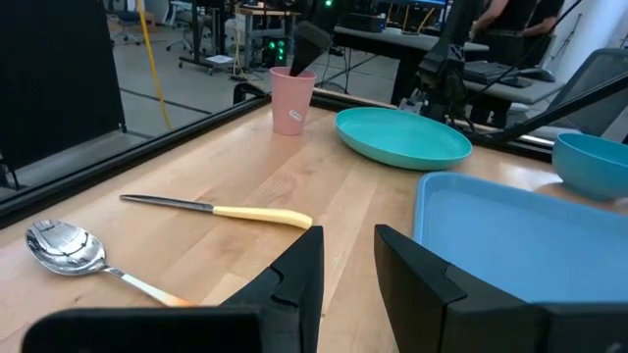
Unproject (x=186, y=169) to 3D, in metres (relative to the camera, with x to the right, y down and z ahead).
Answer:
(-0.179, -0.014, 0.437)

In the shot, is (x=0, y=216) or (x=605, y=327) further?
(x=0, y=216)

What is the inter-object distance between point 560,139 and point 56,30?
236.8 centimetres

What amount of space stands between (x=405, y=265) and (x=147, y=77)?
3.909 meters

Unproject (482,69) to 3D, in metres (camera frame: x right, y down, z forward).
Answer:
(0.578, -0.385, 1.099)

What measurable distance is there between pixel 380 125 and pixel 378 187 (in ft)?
0.837

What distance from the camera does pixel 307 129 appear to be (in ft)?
2.064

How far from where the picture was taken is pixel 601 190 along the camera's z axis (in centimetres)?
49.1

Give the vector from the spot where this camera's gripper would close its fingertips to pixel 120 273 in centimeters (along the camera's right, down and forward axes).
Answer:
(-17.4, 5.9, 15.3)

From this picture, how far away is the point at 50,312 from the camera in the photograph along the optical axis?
0.231 m

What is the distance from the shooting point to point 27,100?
5.516 ft

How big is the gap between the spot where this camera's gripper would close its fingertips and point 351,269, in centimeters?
21.6

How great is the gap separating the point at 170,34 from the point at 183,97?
2352 mm

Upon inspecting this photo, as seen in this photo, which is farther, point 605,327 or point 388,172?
point 388,172

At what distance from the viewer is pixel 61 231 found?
0.262 metres

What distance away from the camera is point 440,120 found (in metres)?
0.698

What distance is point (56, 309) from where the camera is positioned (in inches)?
9.20

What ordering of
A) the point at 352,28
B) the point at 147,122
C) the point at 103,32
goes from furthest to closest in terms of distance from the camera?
the point at 147,122
the point at 103,32
the point at 352,28

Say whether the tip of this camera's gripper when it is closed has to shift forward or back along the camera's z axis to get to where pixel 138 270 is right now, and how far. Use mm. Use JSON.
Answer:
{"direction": "forward", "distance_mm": 166}

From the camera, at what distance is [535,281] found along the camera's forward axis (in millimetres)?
329

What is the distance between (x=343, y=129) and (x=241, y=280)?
402mm

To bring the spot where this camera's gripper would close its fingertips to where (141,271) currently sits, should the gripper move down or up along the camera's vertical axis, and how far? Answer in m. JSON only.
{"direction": "down", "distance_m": 0.061}

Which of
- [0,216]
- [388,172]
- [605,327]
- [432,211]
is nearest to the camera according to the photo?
[605,327]

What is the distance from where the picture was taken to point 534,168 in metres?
0.620

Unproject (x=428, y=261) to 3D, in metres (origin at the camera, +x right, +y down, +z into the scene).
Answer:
(0.027, 0.020, 0.077)

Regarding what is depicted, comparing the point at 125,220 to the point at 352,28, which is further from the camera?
the point at 352,28

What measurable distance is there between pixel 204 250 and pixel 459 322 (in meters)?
0.290
